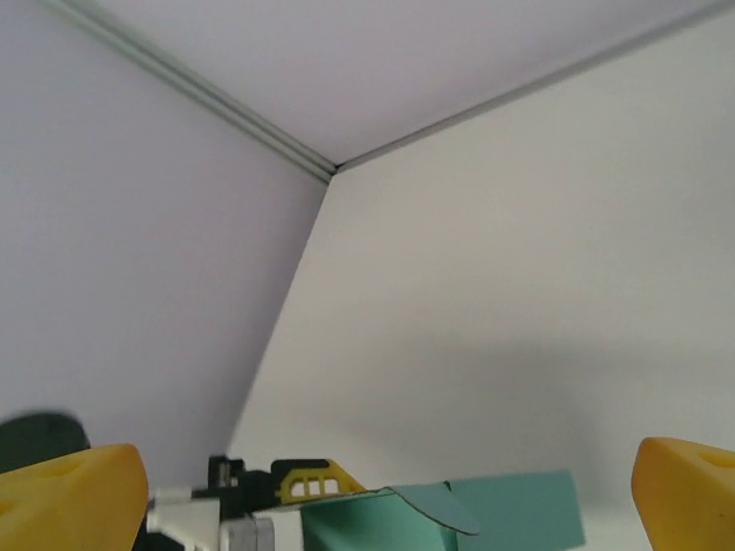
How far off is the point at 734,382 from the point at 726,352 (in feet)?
0.063

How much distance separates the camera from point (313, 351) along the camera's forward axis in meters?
0.683

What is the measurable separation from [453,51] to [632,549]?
503 mm

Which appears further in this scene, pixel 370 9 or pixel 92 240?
pixel 92 240

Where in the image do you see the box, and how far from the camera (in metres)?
(493, 532), 0.232 metres

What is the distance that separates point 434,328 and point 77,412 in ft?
1.675

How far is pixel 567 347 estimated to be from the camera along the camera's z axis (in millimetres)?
376

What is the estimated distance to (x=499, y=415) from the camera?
0.399 meters

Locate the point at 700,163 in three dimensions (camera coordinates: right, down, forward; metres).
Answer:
(0.246, -0.083, 0.354)

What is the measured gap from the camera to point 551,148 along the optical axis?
485 millimetres

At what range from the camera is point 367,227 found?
2.344 ft

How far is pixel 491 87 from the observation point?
58.8 centimetres

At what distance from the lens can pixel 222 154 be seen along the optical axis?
2.700ft

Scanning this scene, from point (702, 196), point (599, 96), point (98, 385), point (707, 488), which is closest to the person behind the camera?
point (707, 488)

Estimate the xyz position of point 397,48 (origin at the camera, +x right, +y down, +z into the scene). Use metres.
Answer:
(0.036, -0.269, 0.583)

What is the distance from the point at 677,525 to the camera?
0.080m

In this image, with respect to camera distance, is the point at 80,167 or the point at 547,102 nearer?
the point at 547,102

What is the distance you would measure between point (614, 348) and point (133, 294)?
0.646 meters
